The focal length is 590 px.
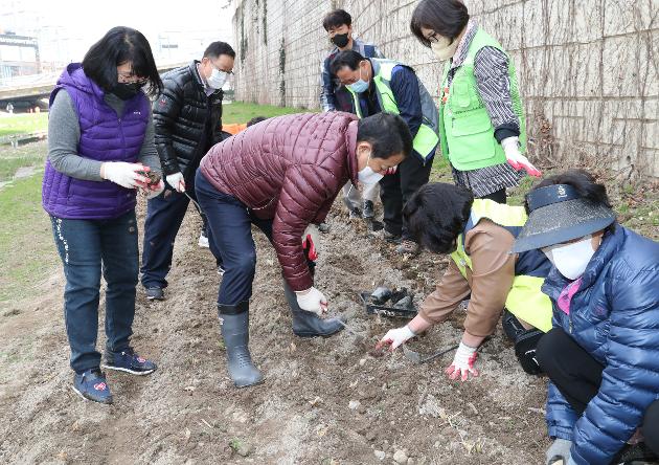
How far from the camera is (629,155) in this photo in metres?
4.78

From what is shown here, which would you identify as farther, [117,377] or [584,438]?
[117,377]

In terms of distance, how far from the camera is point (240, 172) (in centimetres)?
285

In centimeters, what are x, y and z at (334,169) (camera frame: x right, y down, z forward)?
(2, -27, 253)

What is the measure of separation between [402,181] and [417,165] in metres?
0.18

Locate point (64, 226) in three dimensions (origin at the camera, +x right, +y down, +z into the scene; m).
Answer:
(-1.23, -0.03, 2.73)

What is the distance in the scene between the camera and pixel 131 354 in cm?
331

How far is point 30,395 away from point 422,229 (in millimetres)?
2283

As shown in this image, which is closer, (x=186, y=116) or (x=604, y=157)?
(x=186, y=116)

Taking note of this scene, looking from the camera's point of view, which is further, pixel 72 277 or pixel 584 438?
pixel 72 277

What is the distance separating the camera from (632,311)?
1753mm

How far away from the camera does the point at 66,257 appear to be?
277 cm

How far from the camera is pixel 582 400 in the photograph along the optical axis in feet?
7.04

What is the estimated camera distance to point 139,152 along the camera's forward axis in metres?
3.02

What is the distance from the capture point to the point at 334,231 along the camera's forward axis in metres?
5.80

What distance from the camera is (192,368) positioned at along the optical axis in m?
3.31

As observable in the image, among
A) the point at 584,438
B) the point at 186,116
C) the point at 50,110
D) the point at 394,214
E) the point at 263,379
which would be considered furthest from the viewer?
the point at 394,214

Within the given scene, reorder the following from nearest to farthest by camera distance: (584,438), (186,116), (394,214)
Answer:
(584,438)
(186,116)
(394,214)

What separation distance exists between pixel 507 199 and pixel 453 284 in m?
2.51

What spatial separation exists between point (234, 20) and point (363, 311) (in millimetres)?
33902

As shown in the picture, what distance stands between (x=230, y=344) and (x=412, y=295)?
1.28 meters

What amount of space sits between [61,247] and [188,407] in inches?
38.7

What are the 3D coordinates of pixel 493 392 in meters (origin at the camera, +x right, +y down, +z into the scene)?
(0.77, 0.75, 2.79)
